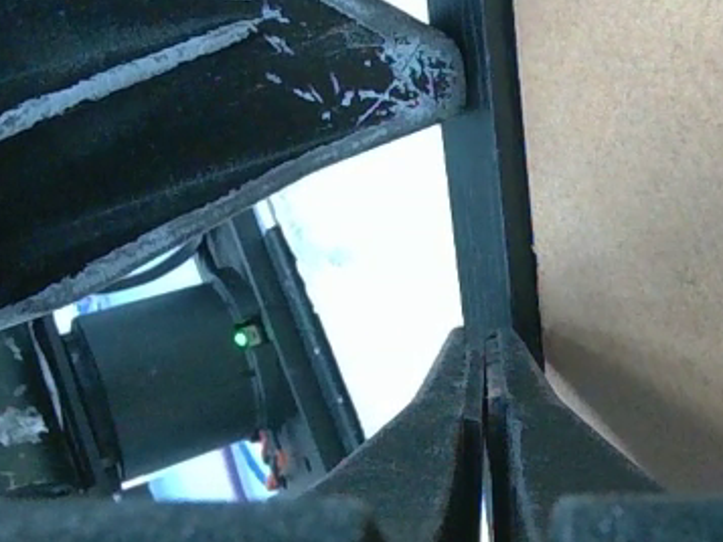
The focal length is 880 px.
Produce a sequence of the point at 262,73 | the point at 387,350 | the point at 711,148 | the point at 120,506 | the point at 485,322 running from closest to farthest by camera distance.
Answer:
the point at 120,506 → the point at 711,148 → the point at 262,73 → the point at 485,322 → the point at 387,350

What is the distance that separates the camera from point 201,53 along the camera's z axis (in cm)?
12.3

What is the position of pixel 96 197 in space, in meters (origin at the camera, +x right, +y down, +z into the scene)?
(-0.036, -0.010, 0.128)

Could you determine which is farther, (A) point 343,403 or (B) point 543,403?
(A) point 343,403

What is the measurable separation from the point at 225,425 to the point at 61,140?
22.1 centimetres

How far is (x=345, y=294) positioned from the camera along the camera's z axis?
279mm

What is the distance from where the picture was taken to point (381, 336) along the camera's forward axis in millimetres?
262

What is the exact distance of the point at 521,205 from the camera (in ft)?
0.467

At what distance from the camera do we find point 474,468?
0.283 feet

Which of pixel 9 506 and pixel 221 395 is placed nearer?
pixel 9 506

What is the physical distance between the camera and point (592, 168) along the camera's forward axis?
12.5 cm

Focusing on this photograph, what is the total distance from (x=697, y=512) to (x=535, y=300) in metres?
0.117

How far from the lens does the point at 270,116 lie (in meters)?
0.131

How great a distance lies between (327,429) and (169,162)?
0.665 feet

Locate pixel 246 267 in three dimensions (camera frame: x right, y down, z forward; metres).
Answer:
(-0.041, -0.001, 0.336)

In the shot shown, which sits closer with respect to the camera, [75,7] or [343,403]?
[75,7]

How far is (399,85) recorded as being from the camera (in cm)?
13.5

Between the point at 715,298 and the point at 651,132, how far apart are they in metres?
0.023

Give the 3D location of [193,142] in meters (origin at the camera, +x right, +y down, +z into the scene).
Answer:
(-0.023, -0.018, 0.129)

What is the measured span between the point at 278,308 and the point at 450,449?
0.791ft

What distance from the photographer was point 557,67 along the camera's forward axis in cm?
12.6

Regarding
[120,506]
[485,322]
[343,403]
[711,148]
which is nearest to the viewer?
[120,506]

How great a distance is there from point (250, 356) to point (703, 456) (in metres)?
0.224
